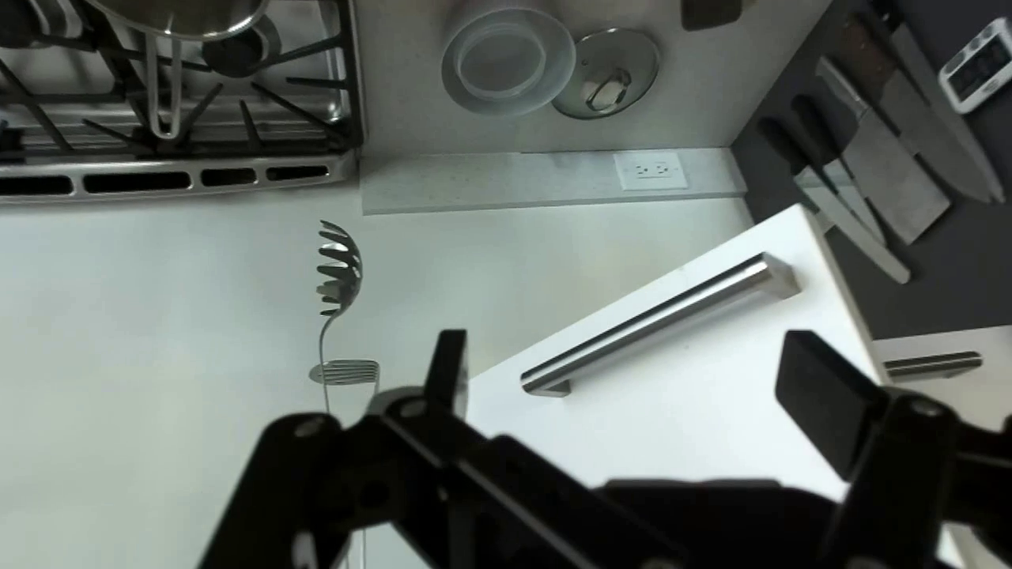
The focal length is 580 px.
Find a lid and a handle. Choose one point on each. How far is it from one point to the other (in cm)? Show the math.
Lid: pixel (613, 77), depth ~ 86.0 cm
Handle: pixel (764, 273), depth ~ 28.2 cm
Offset in the image plane ~ 30.5 cm
Depth offset = 86.0 - 28.2 = 57.8 cm
Straight-line distance = sqrt(offset in the image plane**2 + depth offset**2) = sqrt(30.5**2 + 57.8**2) = 65.4 cm
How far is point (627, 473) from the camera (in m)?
0.351
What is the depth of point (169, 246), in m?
0.848
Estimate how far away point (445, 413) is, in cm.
11.3
